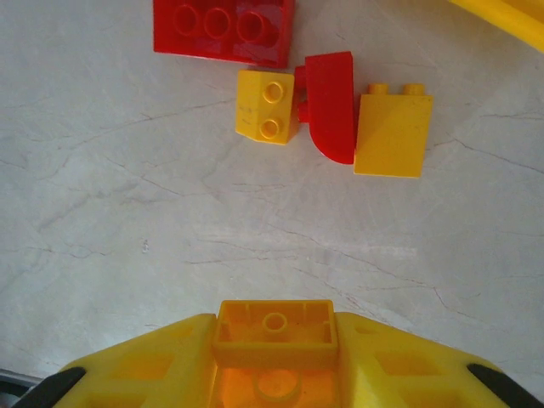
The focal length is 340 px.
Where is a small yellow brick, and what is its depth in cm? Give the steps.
Position in the image: (268, 106)
Edge pixels: (266, 71), (266, 142)
Apparent size = 142 - 71 = 71 px
Physical size ≈ 3.1 cm
Depth = focal length · physical size / apparent size = 340 · 3.1 / 71 = 14.8 cm
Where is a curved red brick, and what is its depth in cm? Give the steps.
Position in the image: (331, 106)
Edge pixels: (323, 55), (327, 157)
Apparent size = √((327 - 323)² + (157 - 55)²) = 102 px
Physical size ≈ 4.3 cm
Depth = focal length · physical size / apparent size = 340 · 4.3 / 102 = 14.3 cm
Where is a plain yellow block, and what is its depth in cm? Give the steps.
Position in the image: (393, 134)
Edge pixels: (388, 176), (397, 93)
Apparent size = √((397 - 388)² + (176 - 93)²) = 83 px
Physical size ≈ 3.9 cm
Depth = focal length · physical size / apparent size = 340 · 3.9 / 83 = 16.0 cm
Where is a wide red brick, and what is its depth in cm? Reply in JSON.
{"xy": [223, 30], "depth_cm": 15.4}
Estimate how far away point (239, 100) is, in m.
0.169
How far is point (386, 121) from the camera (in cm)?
15.5
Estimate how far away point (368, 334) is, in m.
0.076
